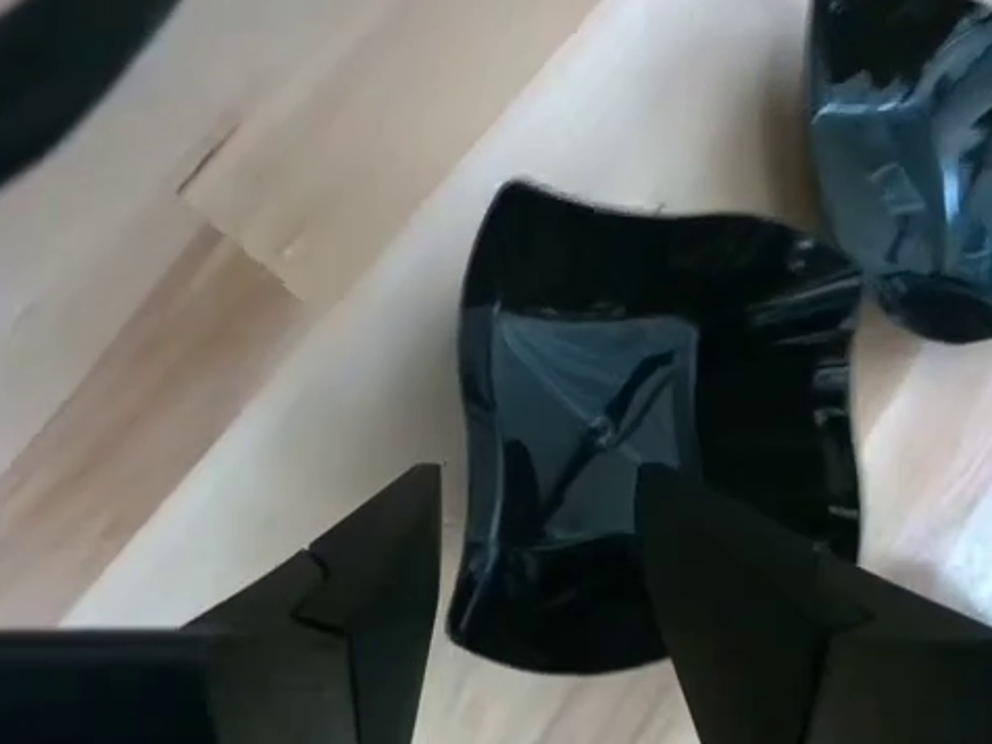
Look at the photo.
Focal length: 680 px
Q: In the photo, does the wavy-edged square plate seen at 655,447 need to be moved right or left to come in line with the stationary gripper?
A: Left
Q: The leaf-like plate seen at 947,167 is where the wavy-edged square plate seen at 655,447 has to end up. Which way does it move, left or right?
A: Right
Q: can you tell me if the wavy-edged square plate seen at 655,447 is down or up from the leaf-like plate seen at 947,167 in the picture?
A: Down
